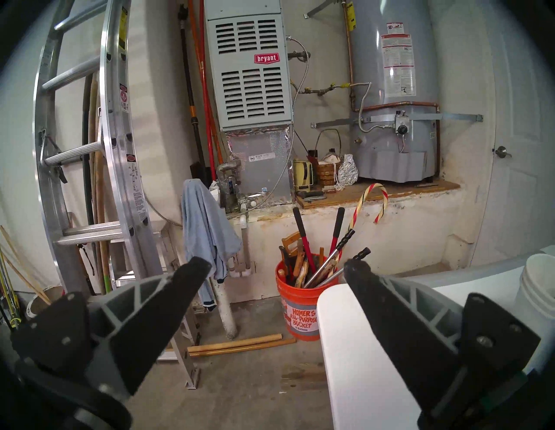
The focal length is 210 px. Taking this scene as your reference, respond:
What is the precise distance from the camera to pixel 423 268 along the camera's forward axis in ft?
4.762

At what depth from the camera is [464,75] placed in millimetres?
1013

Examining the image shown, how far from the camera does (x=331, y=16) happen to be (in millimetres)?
1420

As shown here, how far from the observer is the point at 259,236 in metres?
1.176

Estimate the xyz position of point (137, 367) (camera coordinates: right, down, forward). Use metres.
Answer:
(-0.049, 0.054, 0.062)

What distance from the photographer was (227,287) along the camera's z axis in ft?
4.182

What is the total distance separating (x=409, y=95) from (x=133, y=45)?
1.488 metres

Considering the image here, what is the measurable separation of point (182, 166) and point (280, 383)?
3.952 ft

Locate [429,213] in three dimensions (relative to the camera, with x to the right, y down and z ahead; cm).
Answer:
(100.2, -0.5, 128.7)

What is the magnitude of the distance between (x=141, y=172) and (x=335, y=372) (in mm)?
1118

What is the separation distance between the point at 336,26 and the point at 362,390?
2.141m

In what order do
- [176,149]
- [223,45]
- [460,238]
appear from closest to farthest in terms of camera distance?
[223,45] → [176,149] → [460,238]

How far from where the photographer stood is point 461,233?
51.74 inches

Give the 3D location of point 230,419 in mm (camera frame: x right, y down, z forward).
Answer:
(-183, 815, 693)

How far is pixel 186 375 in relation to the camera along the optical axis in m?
0.818

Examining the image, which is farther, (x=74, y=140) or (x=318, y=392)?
(x=74, y=140)

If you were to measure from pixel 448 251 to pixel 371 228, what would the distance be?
0.726 m

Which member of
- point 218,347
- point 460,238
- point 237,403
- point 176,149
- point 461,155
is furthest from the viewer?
point 460,238

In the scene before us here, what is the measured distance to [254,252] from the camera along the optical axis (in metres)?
1.208

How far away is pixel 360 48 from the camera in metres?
1.171

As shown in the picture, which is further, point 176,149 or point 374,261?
point 374,261

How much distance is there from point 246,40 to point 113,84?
0.599 metres

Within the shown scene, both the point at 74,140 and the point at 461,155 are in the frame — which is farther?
the point at 461,155
